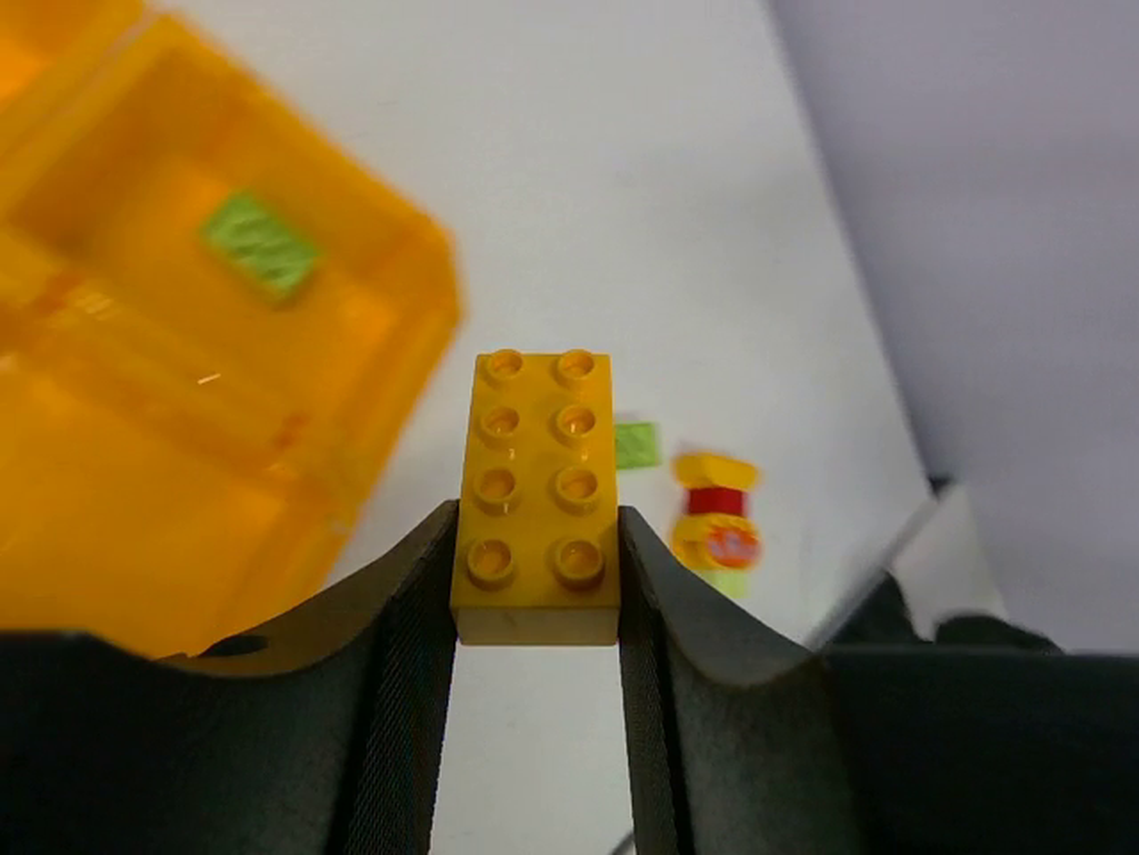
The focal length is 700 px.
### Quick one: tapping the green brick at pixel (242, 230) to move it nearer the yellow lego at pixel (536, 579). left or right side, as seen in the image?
Left

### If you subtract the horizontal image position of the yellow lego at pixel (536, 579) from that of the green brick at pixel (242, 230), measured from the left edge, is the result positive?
No

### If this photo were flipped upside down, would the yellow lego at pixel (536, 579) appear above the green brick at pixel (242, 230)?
Yes

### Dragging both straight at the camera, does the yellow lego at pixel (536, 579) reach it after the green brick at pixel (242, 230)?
No

